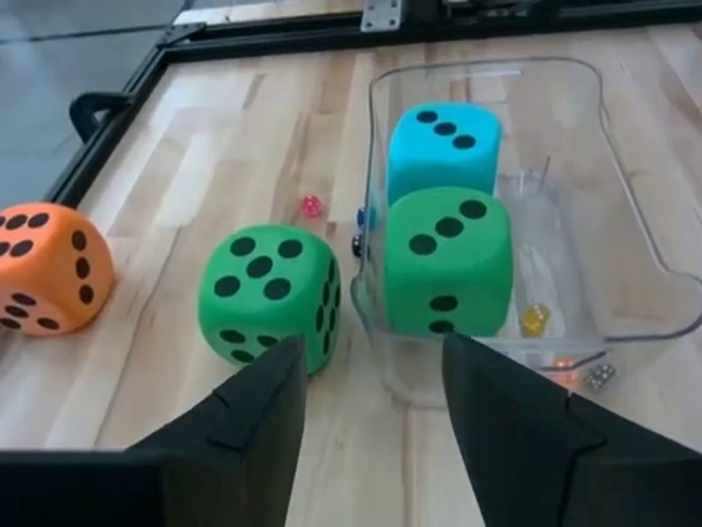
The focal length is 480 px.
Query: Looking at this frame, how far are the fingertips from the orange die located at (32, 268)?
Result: approx. 319 millimetres
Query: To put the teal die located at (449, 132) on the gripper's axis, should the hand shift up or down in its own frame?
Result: up
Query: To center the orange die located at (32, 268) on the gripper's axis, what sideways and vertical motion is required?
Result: left 226 millimetres, down 60 millimetres
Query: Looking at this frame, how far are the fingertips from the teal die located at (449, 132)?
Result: approx. 282 millimetres
